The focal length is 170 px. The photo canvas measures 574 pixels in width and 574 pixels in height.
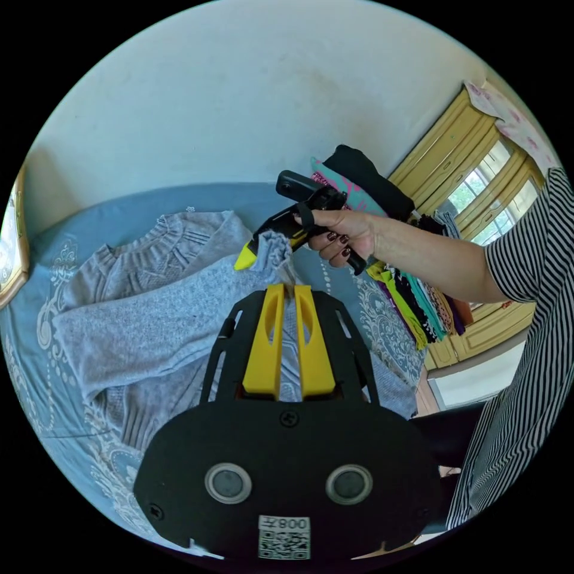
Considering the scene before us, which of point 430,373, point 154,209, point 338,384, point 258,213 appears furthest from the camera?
point 430,373

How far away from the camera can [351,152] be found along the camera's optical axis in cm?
55.2

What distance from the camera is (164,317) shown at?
27.6 centimetres

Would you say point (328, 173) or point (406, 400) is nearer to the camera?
point (406, 400)

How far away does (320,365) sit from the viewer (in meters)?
0.070

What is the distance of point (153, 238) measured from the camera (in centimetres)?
32.9

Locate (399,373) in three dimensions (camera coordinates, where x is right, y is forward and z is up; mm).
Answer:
(393, 483, -297)

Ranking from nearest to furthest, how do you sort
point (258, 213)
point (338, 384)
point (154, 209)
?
point (338, 384), point (154, 209), point (258, 213)

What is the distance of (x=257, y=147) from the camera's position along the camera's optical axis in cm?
53.2

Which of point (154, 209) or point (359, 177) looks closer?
point (154, 209)

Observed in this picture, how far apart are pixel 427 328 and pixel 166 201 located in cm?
110.2

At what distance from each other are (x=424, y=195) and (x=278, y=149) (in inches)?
54.36

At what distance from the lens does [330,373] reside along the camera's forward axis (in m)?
0.067

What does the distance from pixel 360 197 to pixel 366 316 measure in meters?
0.489

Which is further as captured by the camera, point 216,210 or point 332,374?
point 216,210

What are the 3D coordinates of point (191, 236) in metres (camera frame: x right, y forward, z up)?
(-0.255, 0.381, 0.142)

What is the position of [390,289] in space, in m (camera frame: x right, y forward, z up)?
(0.435, 0.651, 0.009)

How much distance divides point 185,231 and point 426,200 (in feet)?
5.901

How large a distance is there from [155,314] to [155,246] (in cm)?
17.1

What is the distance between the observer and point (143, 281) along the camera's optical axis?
0.280 meters

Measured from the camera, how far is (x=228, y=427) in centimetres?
4.3

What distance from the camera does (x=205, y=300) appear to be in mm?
326

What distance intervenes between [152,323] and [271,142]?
768mm
